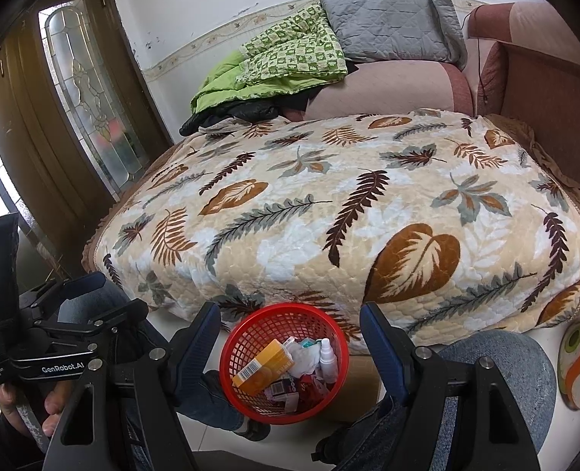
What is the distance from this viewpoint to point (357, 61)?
732mm

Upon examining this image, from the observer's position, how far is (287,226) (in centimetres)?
38.2

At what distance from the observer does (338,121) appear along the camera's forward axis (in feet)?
2.435

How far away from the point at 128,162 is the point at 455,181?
58.20 inches

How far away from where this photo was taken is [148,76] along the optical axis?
1.050 metres

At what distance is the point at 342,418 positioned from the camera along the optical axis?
39.7 cm

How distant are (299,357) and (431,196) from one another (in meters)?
0.361

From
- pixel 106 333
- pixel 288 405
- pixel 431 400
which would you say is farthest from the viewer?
pixel 288 405

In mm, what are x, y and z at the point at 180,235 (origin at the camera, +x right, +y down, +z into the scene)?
(-229, -1, 454)

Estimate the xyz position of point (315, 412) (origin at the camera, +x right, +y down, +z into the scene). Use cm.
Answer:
(3.4, 23.4, 24.6)

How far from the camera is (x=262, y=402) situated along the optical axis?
1.121 ft

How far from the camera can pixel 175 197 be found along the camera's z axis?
58.8 centimetres

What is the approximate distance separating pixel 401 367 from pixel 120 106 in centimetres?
158.0

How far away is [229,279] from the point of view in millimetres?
391

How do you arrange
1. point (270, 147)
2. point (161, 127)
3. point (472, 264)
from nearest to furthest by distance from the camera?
point (472, 264) < point (270, 147) < point (161, 127)

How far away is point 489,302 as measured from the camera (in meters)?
0.257

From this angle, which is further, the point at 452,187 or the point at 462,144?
the point at 462,144

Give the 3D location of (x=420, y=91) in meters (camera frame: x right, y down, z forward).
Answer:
(0.486, -0.549, 0.660)

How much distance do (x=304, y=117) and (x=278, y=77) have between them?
201 millimetres

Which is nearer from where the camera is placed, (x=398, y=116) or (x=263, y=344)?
(x=263, y=344)

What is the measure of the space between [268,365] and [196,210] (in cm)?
35.6

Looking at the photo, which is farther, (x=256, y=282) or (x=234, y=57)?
(x=234, y=57)

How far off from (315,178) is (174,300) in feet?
1.449
